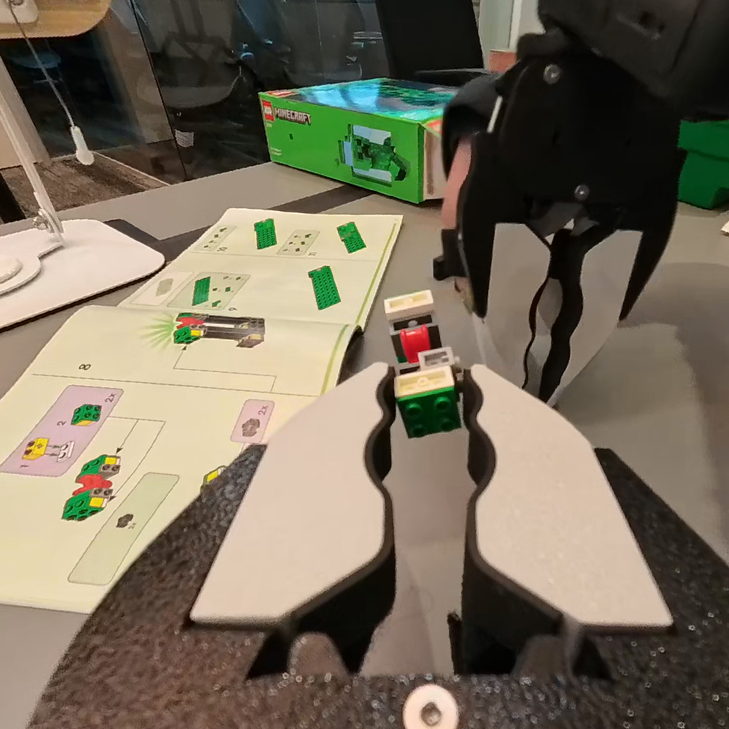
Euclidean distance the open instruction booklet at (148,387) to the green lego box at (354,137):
373 millimetres
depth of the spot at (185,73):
2876 millimetres
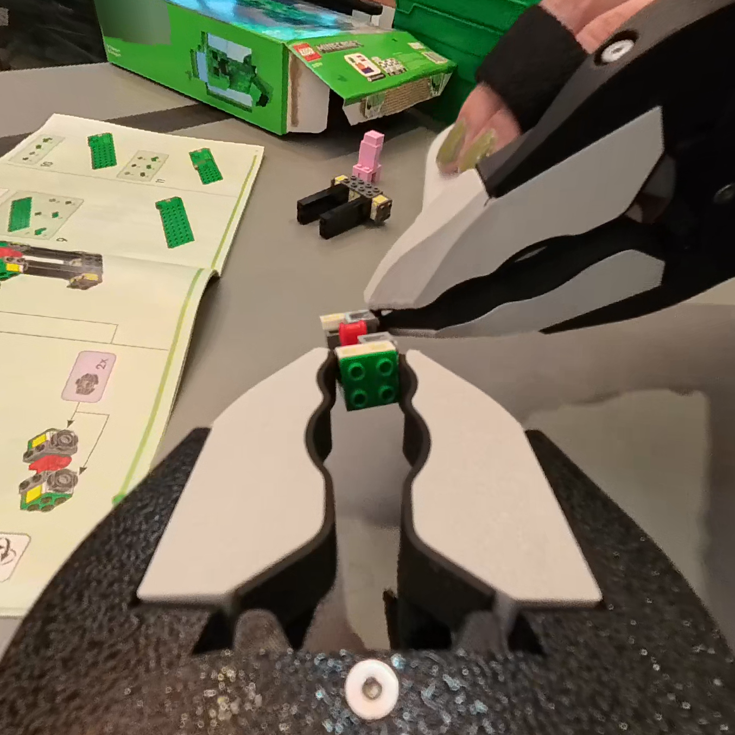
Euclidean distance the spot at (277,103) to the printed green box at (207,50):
90 millimetres
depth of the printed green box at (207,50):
433 millimetres
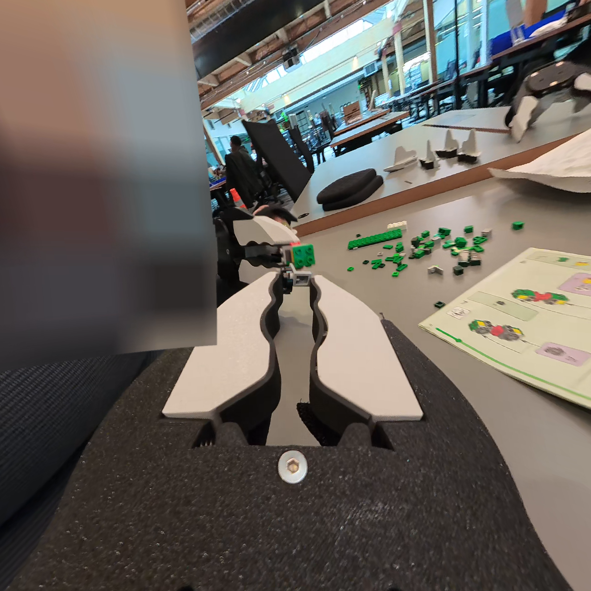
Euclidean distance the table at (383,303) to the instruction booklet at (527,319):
132 millimetres
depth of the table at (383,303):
311 millimetres
